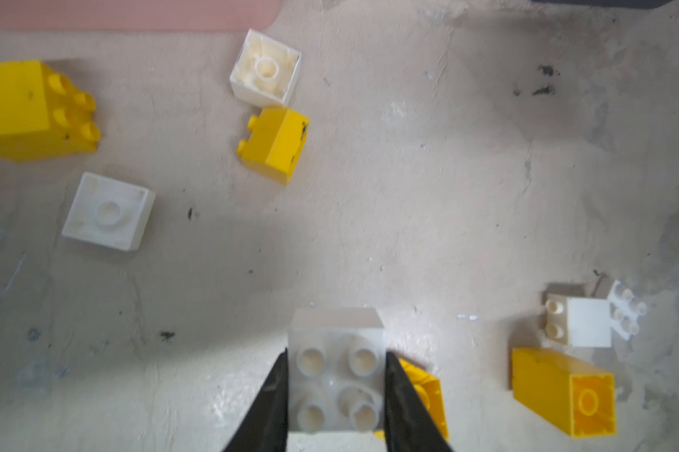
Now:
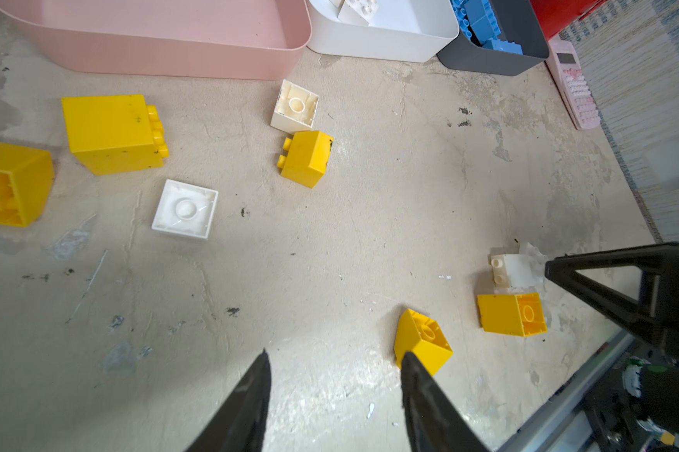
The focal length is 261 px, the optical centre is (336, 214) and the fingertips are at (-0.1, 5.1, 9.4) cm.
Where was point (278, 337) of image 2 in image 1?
[220, 372]
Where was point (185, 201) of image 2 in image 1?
[107, 202]
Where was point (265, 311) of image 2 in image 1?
[207, 339]
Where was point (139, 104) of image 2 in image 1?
[33, 74]
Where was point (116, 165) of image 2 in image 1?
[27, 153]
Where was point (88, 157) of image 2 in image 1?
out of view
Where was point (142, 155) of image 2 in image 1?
[48, 141]
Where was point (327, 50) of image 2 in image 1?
out of view
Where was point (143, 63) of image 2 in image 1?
[71, 16]
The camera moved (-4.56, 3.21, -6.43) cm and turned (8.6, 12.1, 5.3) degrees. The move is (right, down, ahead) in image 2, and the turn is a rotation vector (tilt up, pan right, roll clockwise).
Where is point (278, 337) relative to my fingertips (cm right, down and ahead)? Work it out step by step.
In image 1: (220, 372)
Lens distortion: small
Corrected for the turn = (220, 372) rotated by (-8.6, -12.1, -5.3) degrees = (147, 475)
Disparity in y = 475 − 337 = 138 px
Pixels from centre = 475 − 214 = 261 px
Depth = (focal length × move down − pixels from centre × move ahead) ÷ disparity = (261 × 3.21 − 261 × (-6.43)) ÷ 138 = (837.81 − (-1678.23)) ÷ 138 = 2516.04 ÷ 138 = 18.2 cm
Right of the camera ≈ -4.0 cm
Down from the camera ≈ 8.1 cm
From the fingertips = (right, down, depth) − fingertips = (-4.0, 8.1, 18.2) − (-0.1, 5.1, 9.4) = (-3.9, 3.0, 8.8) cm
Between the fingers? no
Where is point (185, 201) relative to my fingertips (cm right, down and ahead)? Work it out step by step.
In image 1: (107, 202)
Lens distortion: small
Corrected for the turn = (107, 202) rotated by (-8.6, -12.1, -5.3) degrees = (-17, 274)
Disparity in x = -17 − 185 = -202 px
Pixels from centre = -17 − 336 = -353 px
Depth = (focal length × move right − pixels from centre × move ahead) ÷ disparity = (261 × (-4.56) − (-353) × (-6.43)) ÷ (-202) = (-1190.16 − 2269.79) ÷ (-202) = -3459.95 ÷ (-202) = 17.1 cm
Right of the camera = (x − centre x) × depth ÷ focal length = (185 − 336) × 17.1 ÷ 261 = -9.9 cm
Down from the camera = (y − centre y) × depth ÷ focal length = (201 − 214) × 17.1 ÷ 261 = -0.9 cm
From the fingertips = (right, down, depth) − fingertips = (-9.9, -0.9, 17.1) − (-0.1, 5.1, 9.4) = (-9.8, -6.0, 7.7) cm
Between the fingers? no
